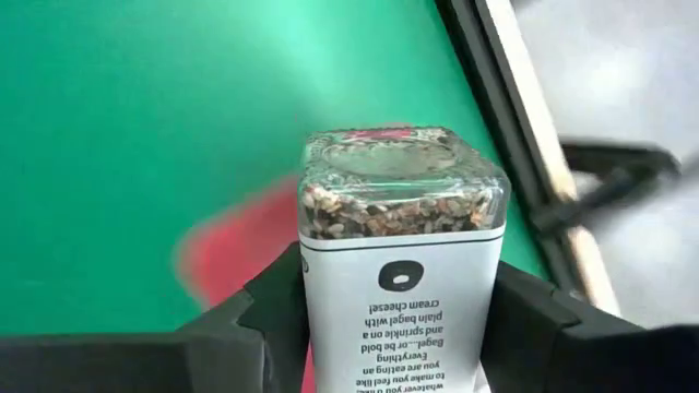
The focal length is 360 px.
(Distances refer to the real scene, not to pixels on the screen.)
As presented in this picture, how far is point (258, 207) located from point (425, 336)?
6.60 inches

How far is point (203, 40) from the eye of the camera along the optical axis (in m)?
0.200

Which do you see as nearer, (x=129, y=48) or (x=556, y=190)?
(x=129, y=48)

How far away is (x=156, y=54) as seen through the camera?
19.7cm

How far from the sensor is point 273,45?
20.6cm

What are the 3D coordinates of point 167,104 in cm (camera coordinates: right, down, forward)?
(-10.8, -5.5, 20.3)

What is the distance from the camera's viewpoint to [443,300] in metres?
0.074

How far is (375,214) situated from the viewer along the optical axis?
6.3 centimetres

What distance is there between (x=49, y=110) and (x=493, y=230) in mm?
240

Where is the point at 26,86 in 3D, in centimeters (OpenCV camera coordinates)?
(-17.8, -6.1, 19.1)

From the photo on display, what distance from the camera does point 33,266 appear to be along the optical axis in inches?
8.25

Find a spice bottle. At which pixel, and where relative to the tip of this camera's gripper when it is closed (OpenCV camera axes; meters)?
(399, 272), offset (-0.002, -0.004, -0.040)

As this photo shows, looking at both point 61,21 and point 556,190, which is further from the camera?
point 556,190

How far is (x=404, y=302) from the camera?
73 mm

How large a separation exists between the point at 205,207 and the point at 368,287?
0.580 ft

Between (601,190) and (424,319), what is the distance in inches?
8.53

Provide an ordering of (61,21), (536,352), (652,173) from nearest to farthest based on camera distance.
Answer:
1. (536,352)
2. (61,21)
3. (652,173)

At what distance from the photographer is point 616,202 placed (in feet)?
0.712
